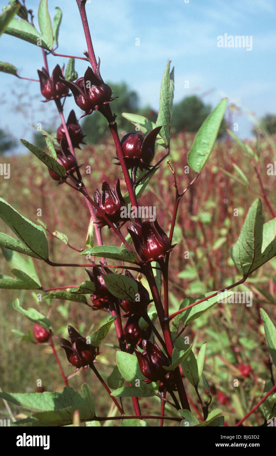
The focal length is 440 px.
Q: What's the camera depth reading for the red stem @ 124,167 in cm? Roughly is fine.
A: 35 centimetres
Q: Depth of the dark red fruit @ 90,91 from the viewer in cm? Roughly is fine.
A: 33 centimetres
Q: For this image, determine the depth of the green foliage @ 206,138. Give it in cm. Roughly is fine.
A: 36 centimetres
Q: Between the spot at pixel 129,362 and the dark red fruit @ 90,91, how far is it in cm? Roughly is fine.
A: 22 centimetres
